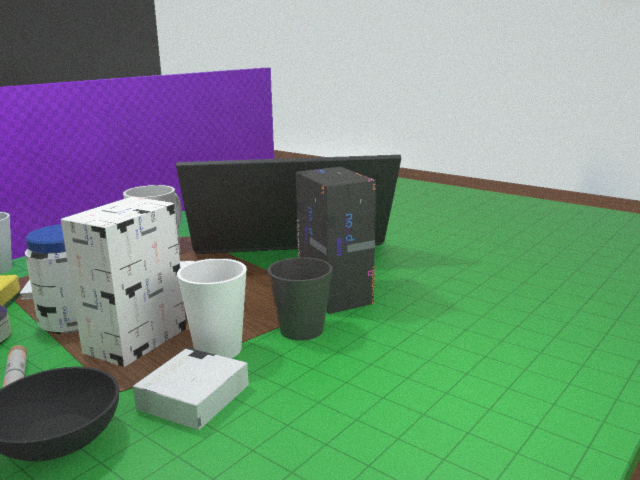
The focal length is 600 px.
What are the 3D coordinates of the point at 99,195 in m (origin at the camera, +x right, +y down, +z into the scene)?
(-0.499, -0.101, 1.369)

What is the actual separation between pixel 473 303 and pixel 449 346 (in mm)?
129

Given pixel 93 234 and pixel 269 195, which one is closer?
pixel 93 234

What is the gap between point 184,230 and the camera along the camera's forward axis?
1.14m

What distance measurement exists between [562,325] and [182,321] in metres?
0.47

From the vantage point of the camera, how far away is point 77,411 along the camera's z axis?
58.1 cm

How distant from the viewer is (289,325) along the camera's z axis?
713 mm

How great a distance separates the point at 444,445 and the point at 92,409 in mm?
331

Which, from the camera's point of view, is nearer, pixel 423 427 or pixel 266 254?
pixel 423 427

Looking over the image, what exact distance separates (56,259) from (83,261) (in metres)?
0.08

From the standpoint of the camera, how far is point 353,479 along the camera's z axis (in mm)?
495

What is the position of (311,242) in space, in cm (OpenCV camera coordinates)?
(-1.1, 0.3, 79.8)

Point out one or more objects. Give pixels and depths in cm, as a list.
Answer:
- bowl [55,412]: 57.9 cm
- laptop [266,199]: 92.0 cm

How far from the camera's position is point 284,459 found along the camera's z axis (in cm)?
52.0

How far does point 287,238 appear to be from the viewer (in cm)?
100.0

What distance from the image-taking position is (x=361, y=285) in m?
0.79

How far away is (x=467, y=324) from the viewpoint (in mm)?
754

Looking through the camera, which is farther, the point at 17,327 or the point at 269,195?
the point at 269,195
